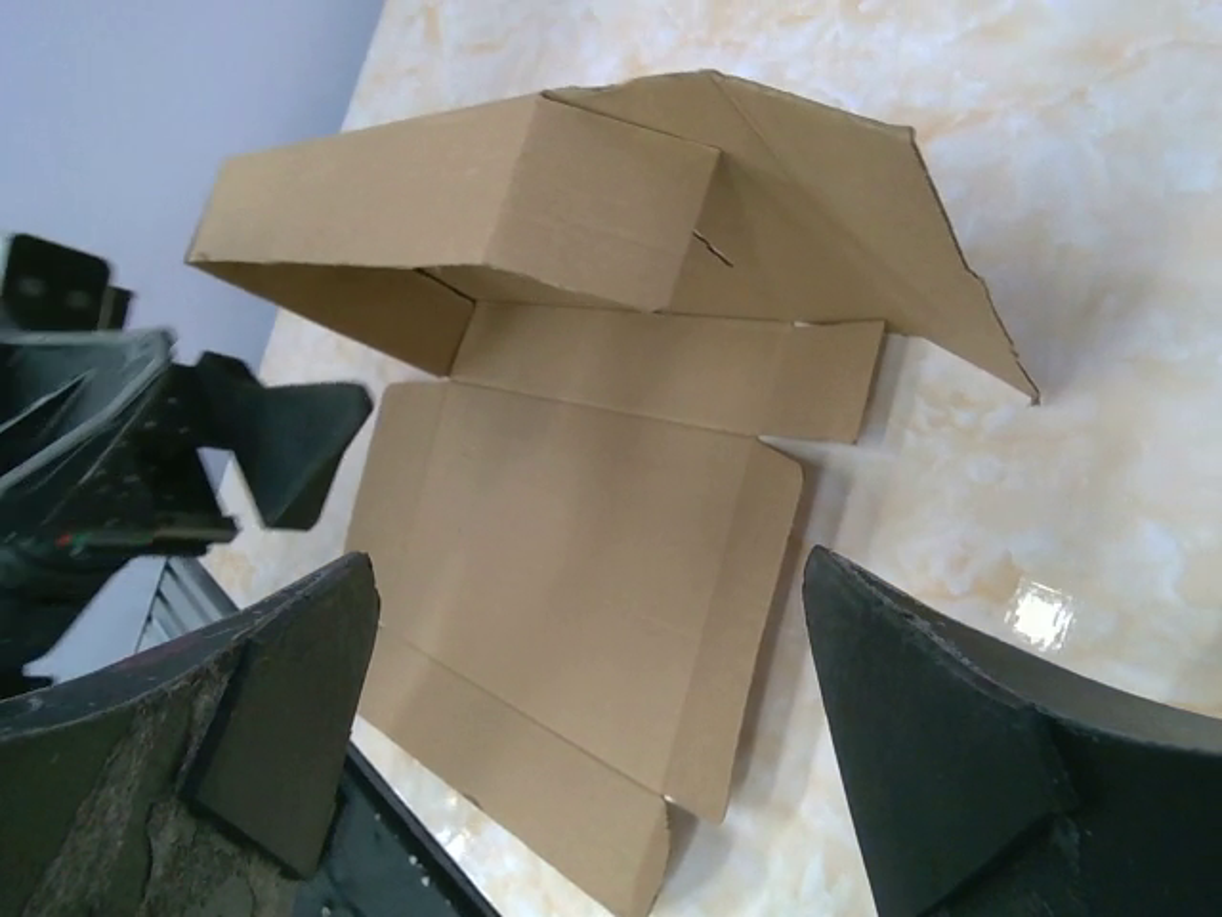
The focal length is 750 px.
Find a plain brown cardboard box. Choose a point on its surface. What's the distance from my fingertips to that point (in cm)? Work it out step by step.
Where the fingertips would meet: pixel (592, 566), depth ≈ 14.9 cm
Plain brown cardboard box: pixel (655, 272), depth ≈ 22.8 cm
Ahead = object depth - fingertip depth = 22.8 - 14.9 = 7.9 cm
Right of the fingertips ≈ 1.7 cm
Down from the fingertips ≈ -7.9 cm
Straight-line distance = √(ahead² + right² + down²) = √(7.9² + 1.7² + (-7.9)²) = 11.3 cm
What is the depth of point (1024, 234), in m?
0.306
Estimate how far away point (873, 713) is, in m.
0.112
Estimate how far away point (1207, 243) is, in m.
0.266
